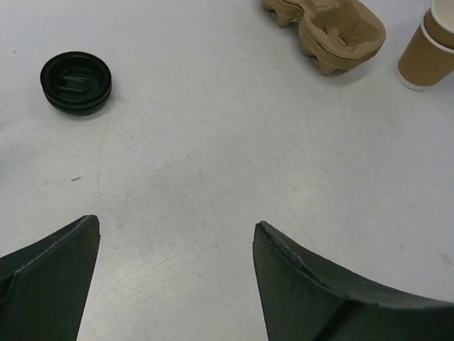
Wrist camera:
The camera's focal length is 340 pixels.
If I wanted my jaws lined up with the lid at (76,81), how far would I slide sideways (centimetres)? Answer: 14.8 cm left
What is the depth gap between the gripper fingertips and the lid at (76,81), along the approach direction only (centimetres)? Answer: Around 31.8 cm
